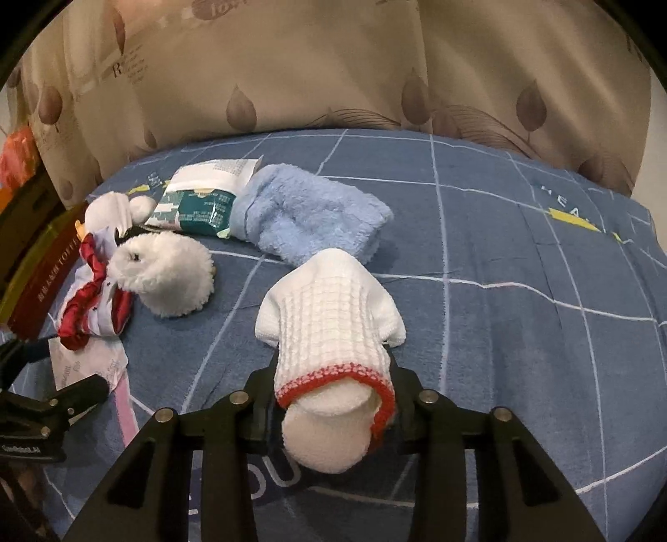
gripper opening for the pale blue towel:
0.057 m
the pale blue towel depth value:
0.155 m
